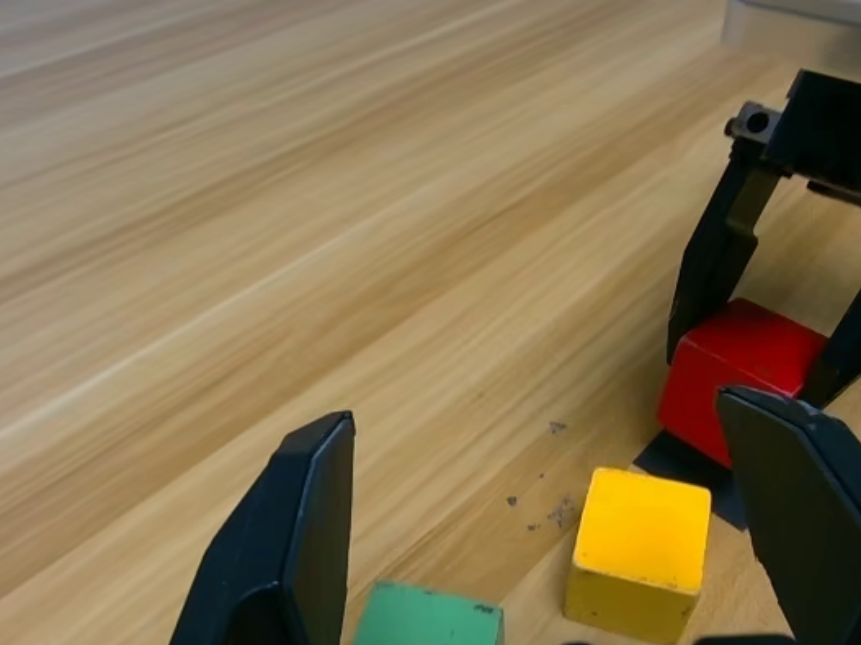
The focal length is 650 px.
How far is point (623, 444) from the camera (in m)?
0.256
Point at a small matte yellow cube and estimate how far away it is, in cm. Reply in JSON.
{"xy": [637, 572], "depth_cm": 18.0}
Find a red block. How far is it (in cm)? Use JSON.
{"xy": [745, 346], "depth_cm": 22.1}
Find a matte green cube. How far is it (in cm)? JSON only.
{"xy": [404, 616], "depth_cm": 16.8}
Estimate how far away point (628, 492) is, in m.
0.197
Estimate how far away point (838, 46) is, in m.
0.124
